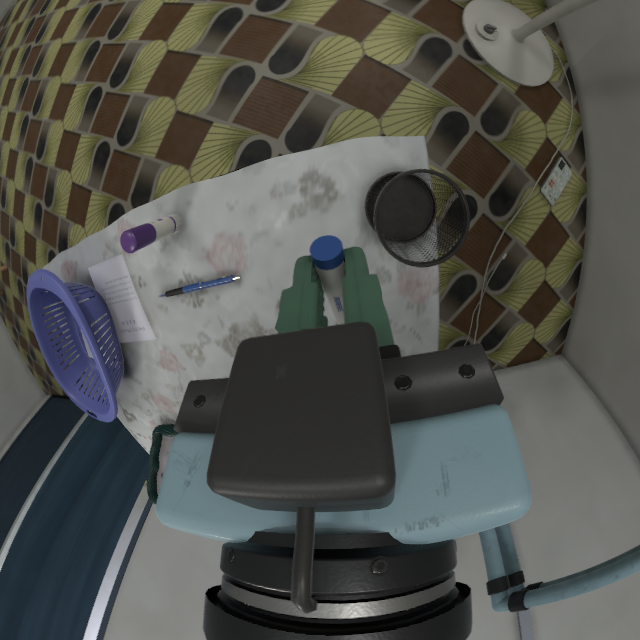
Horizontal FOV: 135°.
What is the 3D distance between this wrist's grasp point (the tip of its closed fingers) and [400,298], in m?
0.205

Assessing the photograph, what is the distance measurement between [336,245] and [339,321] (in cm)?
7.4

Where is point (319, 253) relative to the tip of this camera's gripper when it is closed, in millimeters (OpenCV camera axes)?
(-8, -5, -21)

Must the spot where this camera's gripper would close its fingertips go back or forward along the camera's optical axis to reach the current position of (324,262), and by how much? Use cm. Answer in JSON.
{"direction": "back", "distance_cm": 2.2}

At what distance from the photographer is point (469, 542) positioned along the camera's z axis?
1.395 ft

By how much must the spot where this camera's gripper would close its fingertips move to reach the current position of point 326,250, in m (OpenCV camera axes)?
(-0.004, -0.007, -0.021)

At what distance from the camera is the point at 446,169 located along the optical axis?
0.591 m

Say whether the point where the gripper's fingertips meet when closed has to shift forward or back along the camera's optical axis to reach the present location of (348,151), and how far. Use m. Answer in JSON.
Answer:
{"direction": "forward", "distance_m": 0.100}

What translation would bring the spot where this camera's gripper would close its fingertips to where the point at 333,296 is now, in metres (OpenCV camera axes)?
(0.000, 0.014, 0.008)

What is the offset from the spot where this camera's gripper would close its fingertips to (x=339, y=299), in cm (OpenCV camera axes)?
(0.4, 1.5, 1.1)

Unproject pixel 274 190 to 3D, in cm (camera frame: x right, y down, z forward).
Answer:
(-5.2, -14.7, 28.2)

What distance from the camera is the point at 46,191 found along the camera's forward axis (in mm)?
633

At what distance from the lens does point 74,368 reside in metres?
0.411

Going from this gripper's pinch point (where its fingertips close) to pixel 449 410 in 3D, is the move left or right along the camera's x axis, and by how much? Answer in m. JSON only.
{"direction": "right", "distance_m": 0.023}

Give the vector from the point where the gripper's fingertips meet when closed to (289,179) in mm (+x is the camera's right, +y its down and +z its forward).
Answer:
(-42, -129, 121)

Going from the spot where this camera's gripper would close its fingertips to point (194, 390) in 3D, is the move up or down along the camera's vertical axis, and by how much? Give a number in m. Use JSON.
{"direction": "down", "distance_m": 0.051}

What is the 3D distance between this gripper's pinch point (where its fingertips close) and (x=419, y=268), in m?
0.199

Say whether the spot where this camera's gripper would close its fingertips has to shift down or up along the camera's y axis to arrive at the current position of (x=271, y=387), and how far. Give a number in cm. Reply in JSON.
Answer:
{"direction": "down", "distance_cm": 4.0}
